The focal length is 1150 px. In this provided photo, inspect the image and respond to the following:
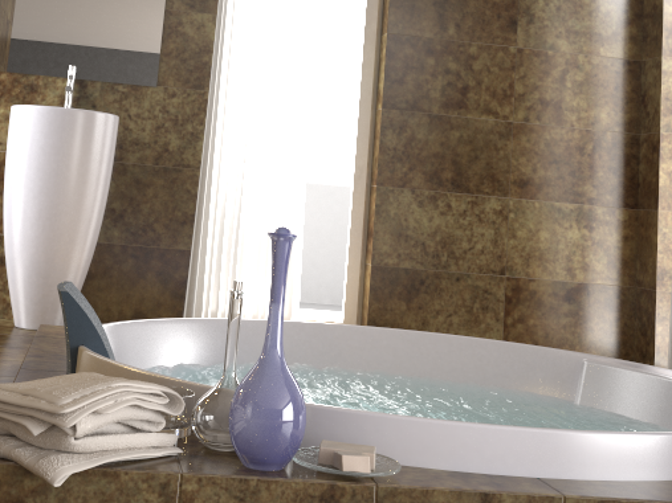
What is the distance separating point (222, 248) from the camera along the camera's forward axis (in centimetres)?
517

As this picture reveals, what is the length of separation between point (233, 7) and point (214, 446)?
3.29m

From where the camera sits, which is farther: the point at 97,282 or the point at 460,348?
the point at 97,282

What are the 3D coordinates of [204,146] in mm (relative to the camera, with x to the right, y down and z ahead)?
(-587, -466, 5137)

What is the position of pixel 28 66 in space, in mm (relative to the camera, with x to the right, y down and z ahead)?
(-1371, -807, 4999)

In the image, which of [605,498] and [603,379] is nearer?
[605,498]

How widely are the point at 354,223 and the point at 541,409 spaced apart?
83.9 inches

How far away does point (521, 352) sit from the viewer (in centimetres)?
387

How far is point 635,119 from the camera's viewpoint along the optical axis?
5.59m

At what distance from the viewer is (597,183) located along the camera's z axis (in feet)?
18.2

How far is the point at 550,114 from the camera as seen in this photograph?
217 inches

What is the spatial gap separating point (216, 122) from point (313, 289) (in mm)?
2940

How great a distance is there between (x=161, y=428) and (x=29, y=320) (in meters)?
2.79

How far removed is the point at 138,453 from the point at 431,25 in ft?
12.2

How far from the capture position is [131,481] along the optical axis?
6.56 feet

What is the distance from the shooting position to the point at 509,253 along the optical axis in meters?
5.49

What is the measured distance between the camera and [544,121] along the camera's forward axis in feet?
18.0

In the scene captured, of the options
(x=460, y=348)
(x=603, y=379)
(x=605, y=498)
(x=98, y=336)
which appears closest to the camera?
(x=605, y=498)

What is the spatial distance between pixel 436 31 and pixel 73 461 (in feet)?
12.5

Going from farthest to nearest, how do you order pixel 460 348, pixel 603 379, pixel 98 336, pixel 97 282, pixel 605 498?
pixel 97 282 → pixel 460 348 → pixel 603 379 → pixel 98 336 → pixel 605 498

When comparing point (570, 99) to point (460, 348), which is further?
point (570, 99)

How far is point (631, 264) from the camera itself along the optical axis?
5.61 m

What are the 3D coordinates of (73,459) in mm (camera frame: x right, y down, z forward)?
(-427, 330, 1947)
